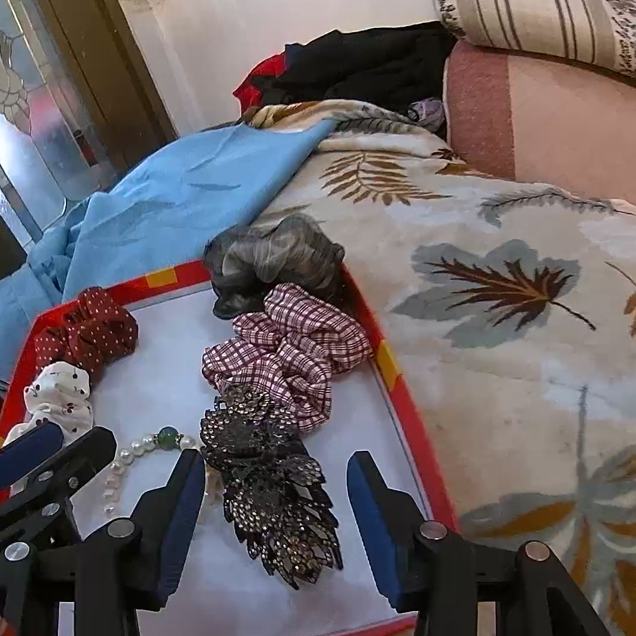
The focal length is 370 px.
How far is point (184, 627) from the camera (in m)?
0.138
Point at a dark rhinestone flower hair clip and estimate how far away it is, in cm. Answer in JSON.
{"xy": [279, 505], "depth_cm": 13.0}
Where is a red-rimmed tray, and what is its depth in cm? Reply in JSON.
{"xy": [229, 614], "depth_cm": 14.0}
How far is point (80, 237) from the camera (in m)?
0.396
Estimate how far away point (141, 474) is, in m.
0.194
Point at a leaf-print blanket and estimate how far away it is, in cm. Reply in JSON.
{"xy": [572, 347], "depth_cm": 17.8}
